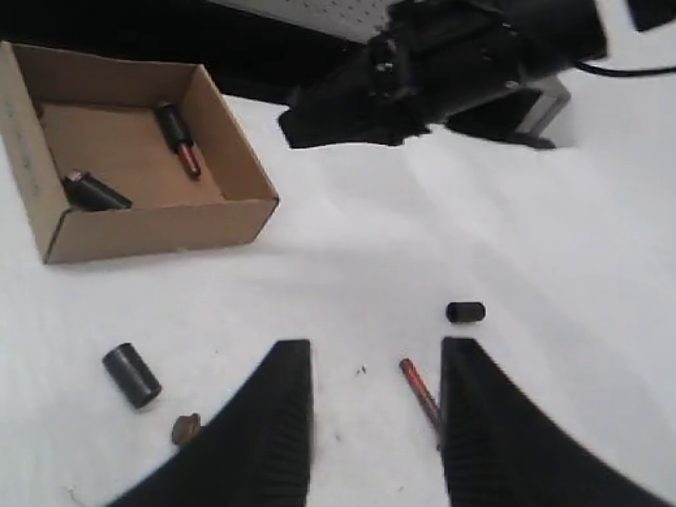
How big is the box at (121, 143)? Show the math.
Physical size ~ 15.4 cm
Opposite edges: (8, 155), (242, 132)
Size in the image = sqrt((242 - 8)**2 + (155 - 132)**2) = 235 px
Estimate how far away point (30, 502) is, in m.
0.295
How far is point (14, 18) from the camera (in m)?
0.526
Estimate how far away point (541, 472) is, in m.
0.074
